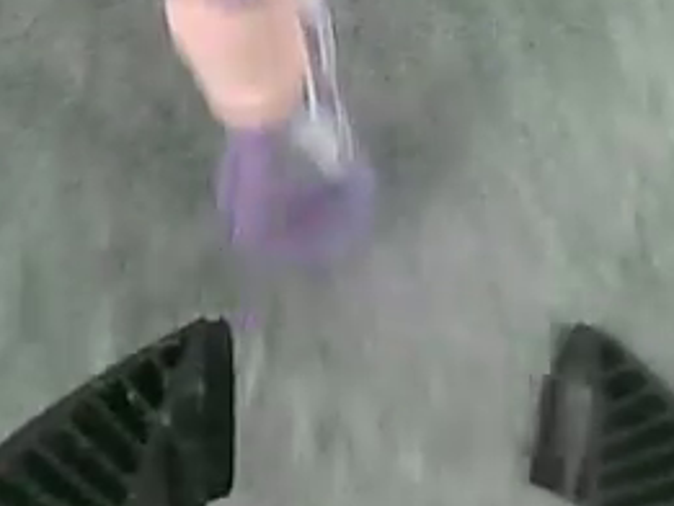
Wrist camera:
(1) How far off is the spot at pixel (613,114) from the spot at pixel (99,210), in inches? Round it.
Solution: roughly 5 in
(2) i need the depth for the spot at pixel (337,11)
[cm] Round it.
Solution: roughly 26 cm
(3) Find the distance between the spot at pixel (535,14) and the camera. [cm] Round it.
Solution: roughly 26 cm
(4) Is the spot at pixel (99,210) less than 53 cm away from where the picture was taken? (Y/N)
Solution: Y
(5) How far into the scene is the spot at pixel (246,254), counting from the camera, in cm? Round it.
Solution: roughly 25 cm
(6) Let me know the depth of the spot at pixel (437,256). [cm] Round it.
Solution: roughly 25 cm
